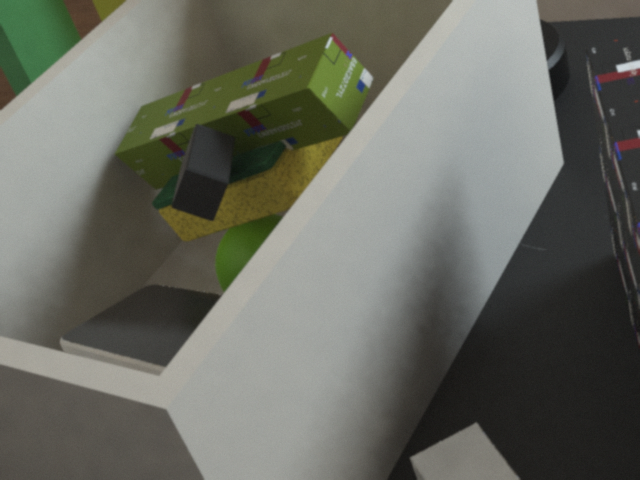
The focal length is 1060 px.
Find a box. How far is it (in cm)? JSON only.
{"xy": [253, 108], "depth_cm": 60.8}
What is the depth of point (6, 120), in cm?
63.2
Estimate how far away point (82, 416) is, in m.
0.45
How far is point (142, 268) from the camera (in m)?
0.75
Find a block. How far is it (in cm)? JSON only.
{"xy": [204, 173], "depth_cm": 58.0}
